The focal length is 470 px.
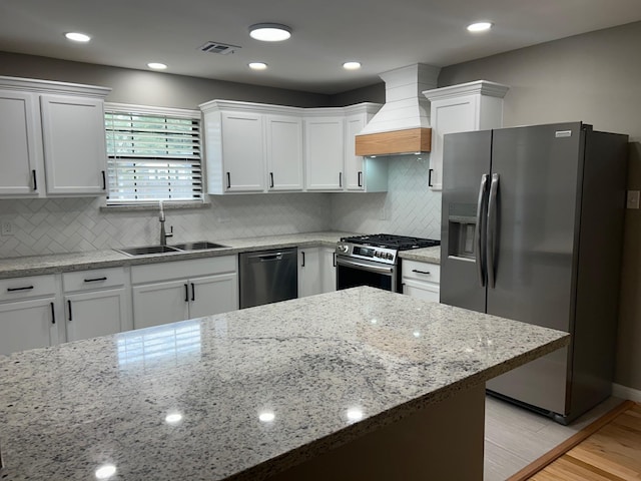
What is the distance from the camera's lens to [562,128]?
2680 millimetres

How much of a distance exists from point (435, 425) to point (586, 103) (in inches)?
105

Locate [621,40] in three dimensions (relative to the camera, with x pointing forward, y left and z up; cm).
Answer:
(301, -191, 127)

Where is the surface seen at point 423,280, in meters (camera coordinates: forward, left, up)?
(3.63, -0.79, -0.30)

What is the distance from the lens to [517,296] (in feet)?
9.68

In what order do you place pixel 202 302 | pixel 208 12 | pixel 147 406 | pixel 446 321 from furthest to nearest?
pixel 202 302, pixel 208 12, pixel 446 321, pixel 147 406

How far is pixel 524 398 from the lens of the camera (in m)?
3.01

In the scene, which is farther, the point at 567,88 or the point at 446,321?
the point at 567,88

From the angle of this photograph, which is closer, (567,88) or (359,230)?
(567,88)

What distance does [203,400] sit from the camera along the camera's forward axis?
3.75 feet

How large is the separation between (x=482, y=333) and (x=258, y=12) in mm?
2145

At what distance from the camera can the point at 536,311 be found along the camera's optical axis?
9.45ft

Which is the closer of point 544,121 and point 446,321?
point 446,321

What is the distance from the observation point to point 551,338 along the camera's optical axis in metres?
1.58

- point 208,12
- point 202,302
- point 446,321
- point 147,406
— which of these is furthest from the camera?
point 202,302

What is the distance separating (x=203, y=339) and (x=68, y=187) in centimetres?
252

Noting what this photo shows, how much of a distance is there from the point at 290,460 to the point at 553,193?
240cm

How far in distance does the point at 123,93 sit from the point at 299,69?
1.52m

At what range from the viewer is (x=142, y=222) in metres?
4.21

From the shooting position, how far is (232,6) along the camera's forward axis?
2.61 m

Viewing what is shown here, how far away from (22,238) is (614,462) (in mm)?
4184

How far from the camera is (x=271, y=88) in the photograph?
15.9 ft

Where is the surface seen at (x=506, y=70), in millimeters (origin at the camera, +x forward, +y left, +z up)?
(3627, -1422, 1299)
